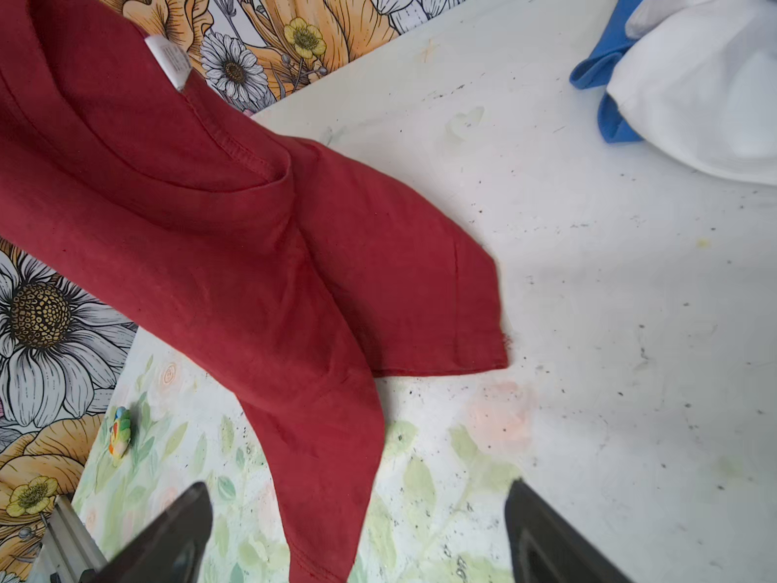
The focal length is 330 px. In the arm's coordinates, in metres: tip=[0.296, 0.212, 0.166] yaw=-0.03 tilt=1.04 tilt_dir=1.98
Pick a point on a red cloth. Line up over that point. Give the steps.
Red cloth: at (279, 260)
Where the gripper would land: (496, 481)
Gap right in the picture ≈ -0.111 m
Gap up in the picture ≈ 0.144 m
Picture right, in the arm's axes = (cos(yaw), sin(yaw)) = (cos(-0.03), sin(-0.03)) = (1.000, -0.030)
Picture up, in the arm's axes = (-sin(yaw), cos(yaw)) = (0.030, 1.000)
Move = gap right · picture right + gap up · picture up = -0.111 · (1.000, -0.030) + 0.144 · (0.030, 1.000) = (-0.107, 0.147) m
New position = tip + move = (0.296, 0.212) + (-0.107, 0.147) = (0.189, 0.359) m
Length of the move = √((-0.107)² + 0.147²) = 0.182 m
Already lined up (within 0.02 m)? 0.182 ≥ 0.02, so no
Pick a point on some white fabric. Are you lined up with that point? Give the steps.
White fabric: at (724, 87)
Where the gripper would land: (496, 481)
Gap right in the picture ≈ 0.163 m
Gap up in the picture ≈ 0.190 m
Picture right, in the arm's axes = (cos(yaw), sin(yaw)) = (cos(-0.03), sin(-0.03)) = (1.000, -0.030)
Picture up, in the arm's axes = (-sin(yaw), cos(yaw)) = (0.030, 1.000)
Move = gap right · picture right + gap up · picture up = 0.163 · (1.000, -0.030) + 0.190 · (0.030, 1.000) = (0.169, 0.185) m
New position = tip + move = (0.296, 0.212) + (0.169, 0.185) = (0.465, 0.397) m
Length of the move = √(0.169² + 0.185²) = 0.251 m
Lined up (within 0.02 m)? 0.251 ≥ 0.02, so no
